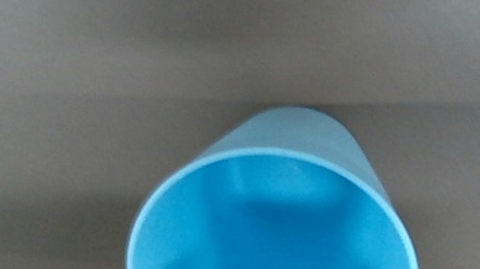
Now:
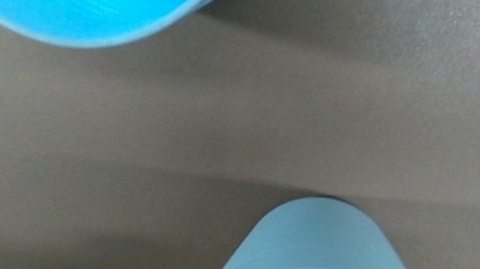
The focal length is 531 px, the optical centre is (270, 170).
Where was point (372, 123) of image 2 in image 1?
out of view
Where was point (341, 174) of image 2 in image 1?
[255, 46]
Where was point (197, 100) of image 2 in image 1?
out of view
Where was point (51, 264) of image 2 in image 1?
out of view
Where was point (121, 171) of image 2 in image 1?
[46, 68]
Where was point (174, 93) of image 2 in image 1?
out of view
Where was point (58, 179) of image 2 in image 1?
out of view
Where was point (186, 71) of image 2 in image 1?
out of view
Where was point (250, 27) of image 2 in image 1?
out of view
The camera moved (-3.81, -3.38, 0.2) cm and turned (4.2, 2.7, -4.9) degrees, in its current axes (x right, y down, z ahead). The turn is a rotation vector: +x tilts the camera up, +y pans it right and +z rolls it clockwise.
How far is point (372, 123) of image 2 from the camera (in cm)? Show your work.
In image 1: out of view, so can't triangulate
Depth by eye ≈ 19.2 cm
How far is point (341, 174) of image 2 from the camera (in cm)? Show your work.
In image 1: (255, 46)
Lens distortion: small
Without the rotation = (255, 46) rotated by (-4.2, -2.7, 4.9) degrees = (239, 84)
Parallax in x = 239 - 341 = -102 px
Pixels from centre = 239 - 270 = -31 px
Depth = (focal length · move right - pixels from centre · move ahead) / parallax = (531 · (-3.81) - (-31) · 0.2) / (-102) = (-2023.11 - (-6.2)) / (-102) = -2016.91 / (-102) = 19.8 cm
